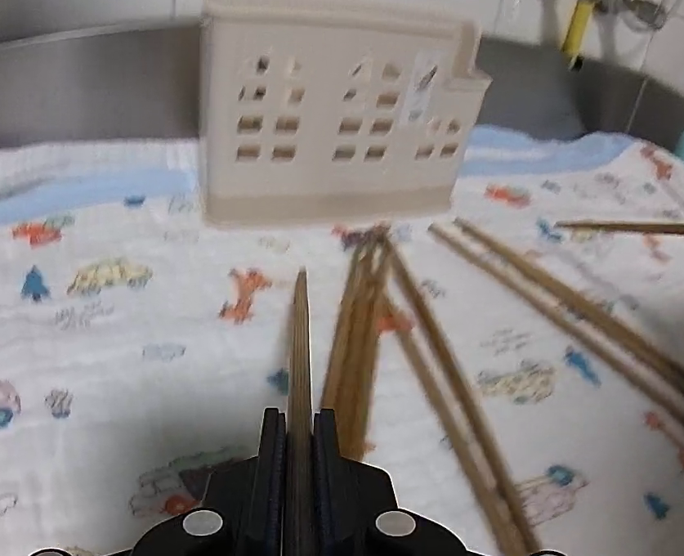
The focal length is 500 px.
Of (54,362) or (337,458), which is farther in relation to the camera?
(54,362)

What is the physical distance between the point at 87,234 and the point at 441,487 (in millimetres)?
259

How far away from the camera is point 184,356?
0.24 metres

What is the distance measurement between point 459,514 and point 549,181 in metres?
0.38

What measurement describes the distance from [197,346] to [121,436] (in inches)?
2.49

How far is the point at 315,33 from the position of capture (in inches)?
10.05

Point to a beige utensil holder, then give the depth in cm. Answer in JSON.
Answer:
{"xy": [337, 128], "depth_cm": 30.3}

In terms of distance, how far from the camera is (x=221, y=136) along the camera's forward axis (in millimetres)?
287

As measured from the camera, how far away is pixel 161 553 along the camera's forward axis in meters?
0.07

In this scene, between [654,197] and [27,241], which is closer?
[27,241]

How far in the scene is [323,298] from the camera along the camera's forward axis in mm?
288

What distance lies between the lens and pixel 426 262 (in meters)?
0.33

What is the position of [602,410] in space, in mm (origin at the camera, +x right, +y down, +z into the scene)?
(151, 74, 254)

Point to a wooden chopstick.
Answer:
(301,341)

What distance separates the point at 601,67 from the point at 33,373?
2.206ft

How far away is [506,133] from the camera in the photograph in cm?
53.6

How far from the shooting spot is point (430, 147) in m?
0.34

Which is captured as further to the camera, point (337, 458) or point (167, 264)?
point (167, 264)

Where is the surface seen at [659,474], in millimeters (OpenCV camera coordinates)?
(179, 106, 224)
